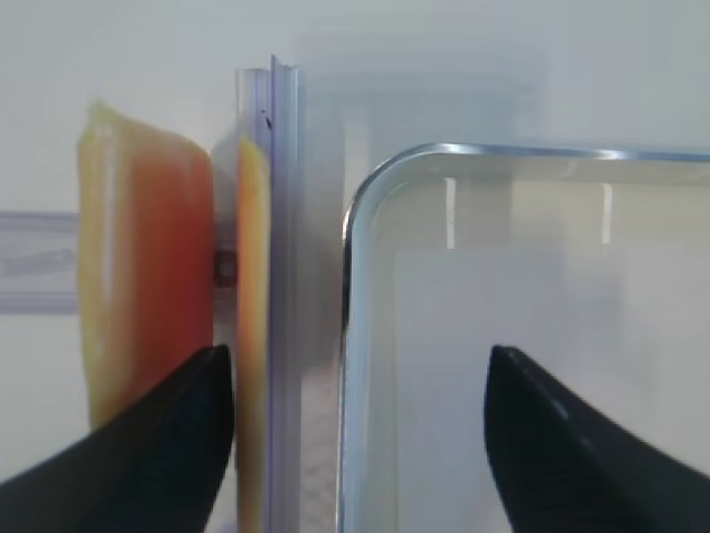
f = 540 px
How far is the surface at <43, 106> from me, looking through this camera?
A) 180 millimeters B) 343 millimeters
A
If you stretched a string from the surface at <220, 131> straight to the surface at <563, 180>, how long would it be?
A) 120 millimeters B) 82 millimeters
A
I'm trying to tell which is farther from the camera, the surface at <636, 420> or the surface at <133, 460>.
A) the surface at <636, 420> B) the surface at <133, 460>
A
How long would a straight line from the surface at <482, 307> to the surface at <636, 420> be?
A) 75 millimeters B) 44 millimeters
A
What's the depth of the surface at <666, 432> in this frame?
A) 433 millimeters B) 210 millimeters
B
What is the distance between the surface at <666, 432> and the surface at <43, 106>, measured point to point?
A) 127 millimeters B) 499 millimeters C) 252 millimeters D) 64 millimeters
C
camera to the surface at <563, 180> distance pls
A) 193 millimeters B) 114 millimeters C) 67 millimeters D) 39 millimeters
A
